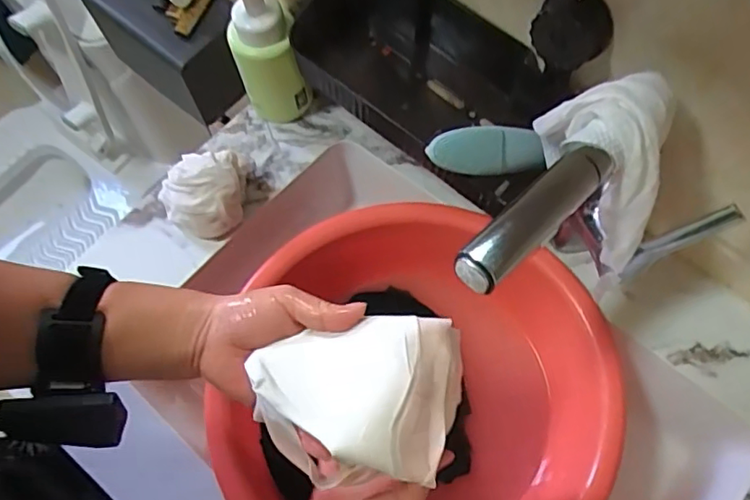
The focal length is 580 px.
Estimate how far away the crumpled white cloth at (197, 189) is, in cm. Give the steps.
Edges: (205, 152), (205, 240)
True span ≈ 8.5 cm
Span in the image = 240 − 152 = 88 px
Distance = focal length × true span / span in the image = 580 × 8.5 / 88 = 56.0 cm
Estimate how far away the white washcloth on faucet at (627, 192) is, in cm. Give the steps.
Edges: (541, 115), (626, 265)
True span ≈ 12.0 cm
Span in the image = √((626 − 541)² + (265 − 115)²) = 172 px
Distance = focal length × true span / span in the image = 580 × 12.0 / 172 = 40.5 cm
